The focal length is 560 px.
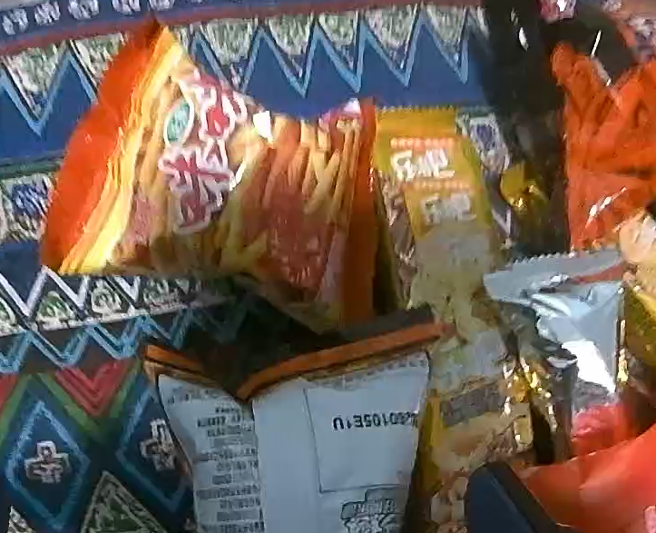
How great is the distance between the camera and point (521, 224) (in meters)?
0.201

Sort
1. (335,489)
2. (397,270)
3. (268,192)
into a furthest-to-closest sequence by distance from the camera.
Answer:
(397,270), (268,192), (335,489)

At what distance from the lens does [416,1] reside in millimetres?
221

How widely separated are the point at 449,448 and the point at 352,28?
0.162 m

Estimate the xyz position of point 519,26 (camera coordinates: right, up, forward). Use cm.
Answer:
(7.0, 8.4, 17.6)

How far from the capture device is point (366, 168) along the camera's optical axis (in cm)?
16.5

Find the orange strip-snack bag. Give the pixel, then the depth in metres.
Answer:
(210, 182), 0.143 metres

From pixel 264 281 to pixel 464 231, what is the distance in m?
0.066

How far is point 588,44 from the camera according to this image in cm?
16.5

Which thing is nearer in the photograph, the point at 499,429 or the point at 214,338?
the point at 499,429

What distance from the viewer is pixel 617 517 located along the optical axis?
0.123 metres

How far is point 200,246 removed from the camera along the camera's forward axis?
14.4cm

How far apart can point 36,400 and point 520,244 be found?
0.571 ft

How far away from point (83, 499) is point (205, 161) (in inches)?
4.15

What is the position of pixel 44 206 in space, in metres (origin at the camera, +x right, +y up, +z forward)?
(-0.095, 0.022, 0.170)

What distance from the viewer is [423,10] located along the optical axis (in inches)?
8.71

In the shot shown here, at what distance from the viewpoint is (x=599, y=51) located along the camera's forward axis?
0.538 ft

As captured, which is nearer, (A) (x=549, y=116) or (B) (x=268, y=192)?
(B) (x=268, y=192)
